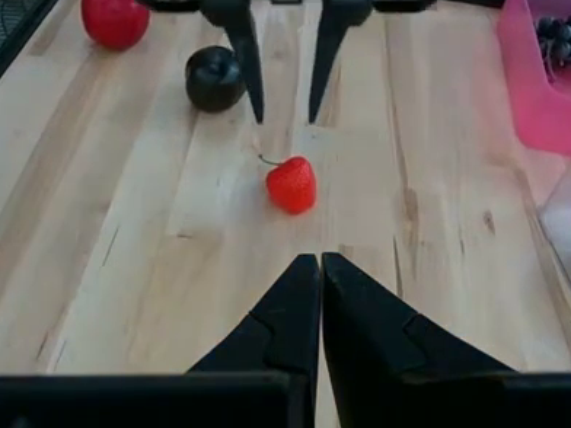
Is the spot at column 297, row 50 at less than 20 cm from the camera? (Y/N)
N
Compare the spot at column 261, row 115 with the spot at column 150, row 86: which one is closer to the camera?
Depth-wise, of the spot at column 261, row 115 and the spot at column 150, row 86, the nearer is the spot at column 261, row 115.
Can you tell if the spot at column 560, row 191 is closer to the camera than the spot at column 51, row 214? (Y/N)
N
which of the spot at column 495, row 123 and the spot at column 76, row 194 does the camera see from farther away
Comparing the spot at column 76, row 194 and the spot at column 495, row 123, the more distant object is the spot at column 495, row 123.
